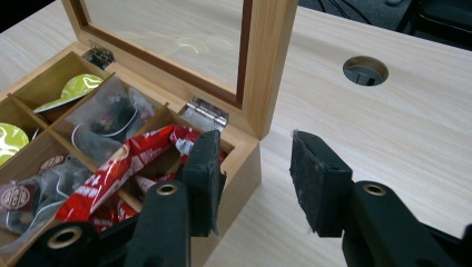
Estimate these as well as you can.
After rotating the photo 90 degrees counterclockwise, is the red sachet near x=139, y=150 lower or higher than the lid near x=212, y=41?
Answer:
lower
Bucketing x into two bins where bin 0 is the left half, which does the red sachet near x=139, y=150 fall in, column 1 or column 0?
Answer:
column 0
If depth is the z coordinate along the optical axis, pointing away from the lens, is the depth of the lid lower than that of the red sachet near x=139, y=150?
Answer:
no
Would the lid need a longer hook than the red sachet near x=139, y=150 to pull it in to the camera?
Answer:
yes
